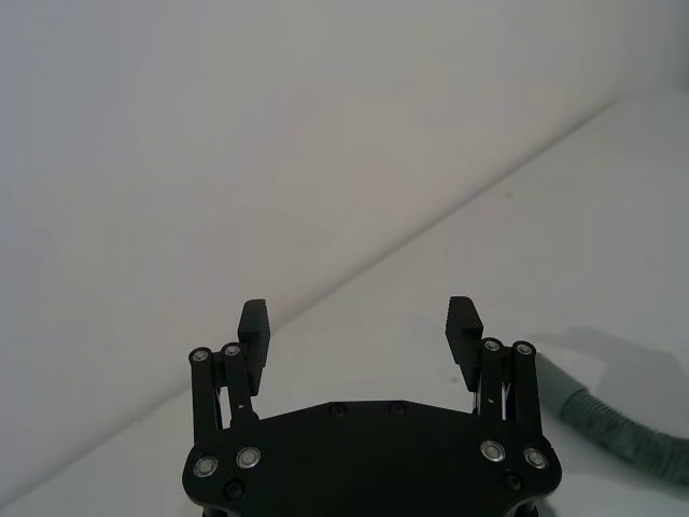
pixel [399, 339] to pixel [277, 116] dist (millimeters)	231
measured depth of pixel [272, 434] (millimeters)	103
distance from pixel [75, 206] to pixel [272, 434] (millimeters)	303
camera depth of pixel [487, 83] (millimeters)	501
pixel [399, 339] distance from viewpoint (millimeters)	393
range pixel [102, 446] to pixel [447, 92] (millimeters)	512
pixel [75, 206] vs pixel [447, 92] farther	pixel [447, 92]
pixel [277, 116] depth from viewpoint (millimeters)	379
